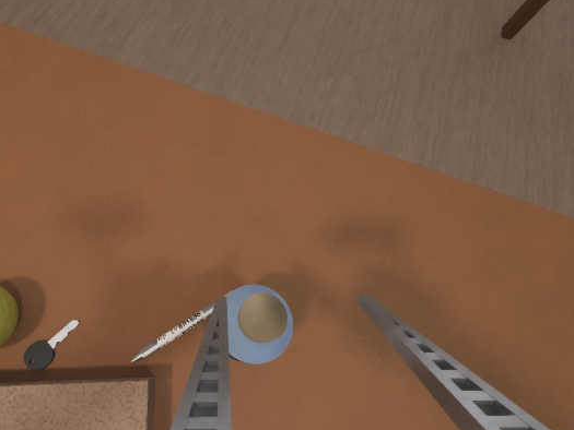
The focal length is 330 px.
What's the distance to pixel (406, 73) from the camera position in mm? 1698
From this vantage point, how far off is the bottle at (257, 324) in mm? 198
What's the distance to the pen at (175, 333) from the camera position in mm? 287
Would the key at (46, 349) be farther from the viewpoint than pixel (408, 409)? Nope
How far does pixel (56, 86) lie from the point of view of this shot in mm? 372
